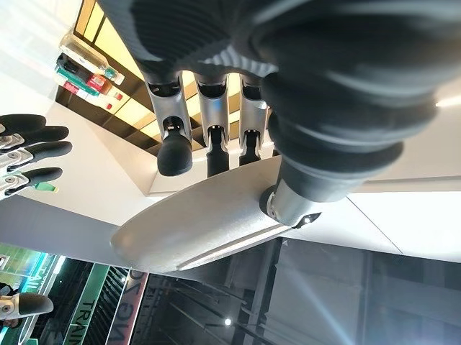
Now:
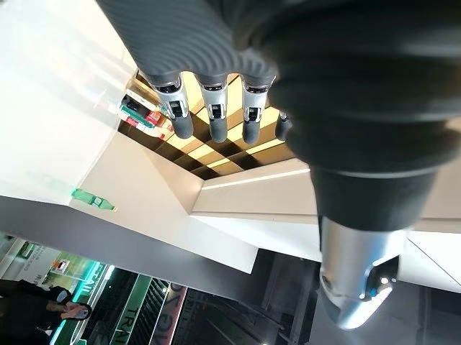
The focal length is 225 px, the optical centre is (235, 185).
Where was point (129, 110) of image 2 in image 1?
[66, 72]
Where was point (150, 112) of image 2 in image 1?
[93, 76]
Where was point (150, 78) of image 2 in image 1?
on the gripper
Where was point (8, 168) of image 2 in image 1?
out of view
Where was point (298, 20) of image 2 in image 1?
on the gripper
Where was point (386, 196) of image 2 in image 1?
on the gripper
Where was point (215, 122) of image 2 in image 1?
moved
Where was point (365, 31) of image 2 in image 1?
on the gripper
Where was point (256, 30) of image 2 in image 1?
on the gripper
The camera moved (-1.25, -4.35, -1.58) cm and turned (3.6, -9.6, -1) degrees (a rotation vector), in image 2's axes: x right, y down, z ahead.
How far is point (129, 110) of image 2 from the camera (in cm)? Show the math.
Match in image 1: (66, 72)
Lens distortion: small
With the camera's turn undone = (66, 72) rotated by (-3.6, 9.6, 1) degrees = (124, 97)
Disparity in y = 97 - 110 = -13 px
Pixels from centre = 97 - 185 = -88 px
Depth = (focal length * move down - pixels from centre * move ahead) / disparity = (225 * (-4.35) - (-88) * (-1.58)) / (-13) = (-978.75 - 139.04) / (-13) = -1117.79 / (-13) = 86.0 cm
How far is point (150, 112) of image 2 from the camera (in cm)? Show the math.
Match in image 1: (93, 76)
Lens distortion: small
With the camera's turn undone = (93, 76) rotated by (-3.6, 9.6, 1) degrees = (146, 99)
Disparity in y = 99 - 112 = -13 px
Pixels from centre = 99 - 185 = -86 px
Depth = (focal length * move down - pixels from centre * move ahead) / disparity = (225 * (-4.35) - (-86) * (-1.58)) / (-13) = (-978.75 - 135.88) / (-13) = -1114.63 / (-13) = 85.7 cm
